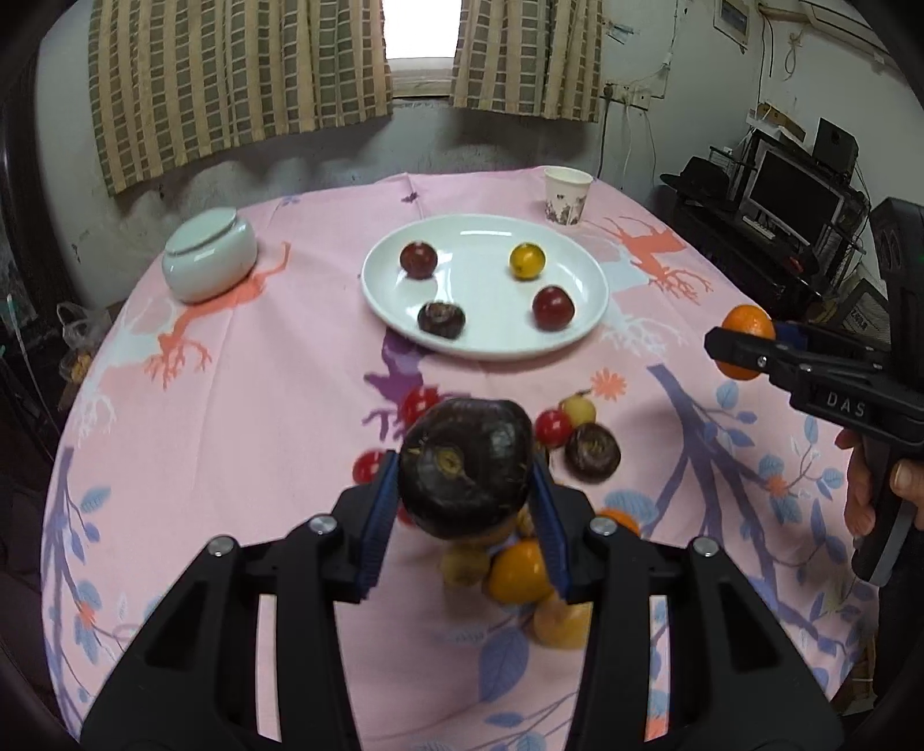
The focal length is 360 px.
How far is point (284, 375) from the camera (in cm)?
28.3
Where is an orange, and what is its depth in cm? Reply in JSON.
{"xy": [749, 320], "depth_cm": 14.8}
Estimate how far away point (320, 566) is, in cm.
6.1
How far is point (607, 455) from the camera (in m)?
0.226
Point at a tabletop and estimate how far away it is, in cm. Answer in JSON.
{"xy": [243, 416], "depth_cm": 25.2}
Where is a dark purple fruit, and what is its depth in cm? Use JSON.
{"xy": [465, 463], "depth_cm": 10.1}
